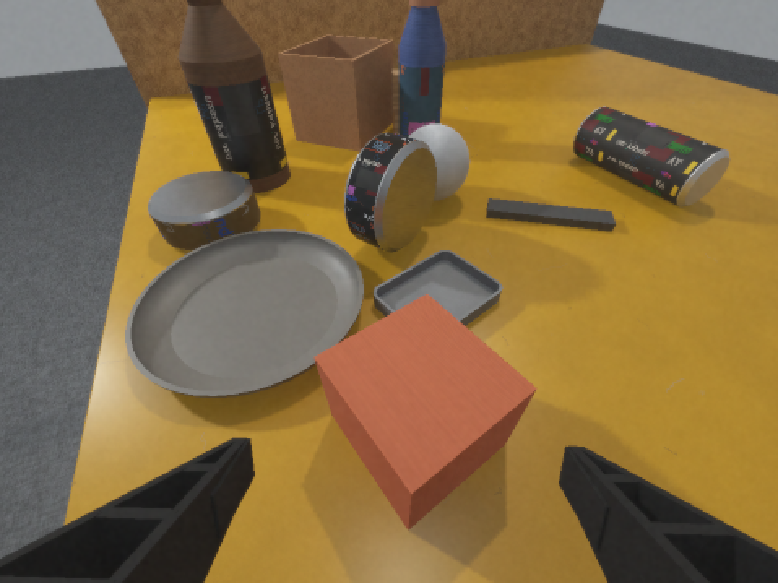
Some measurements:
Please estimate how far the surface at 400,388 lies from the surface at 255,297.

16.0 cm.

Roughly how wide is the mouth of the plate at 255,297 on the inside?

14.8 cm.

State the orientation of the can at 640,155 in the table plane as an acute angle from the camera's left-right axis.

64 deg.

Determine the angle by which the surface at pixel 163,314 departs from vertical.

64 deg.

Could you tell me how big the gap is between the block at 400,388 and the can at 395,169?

8.7 cm.

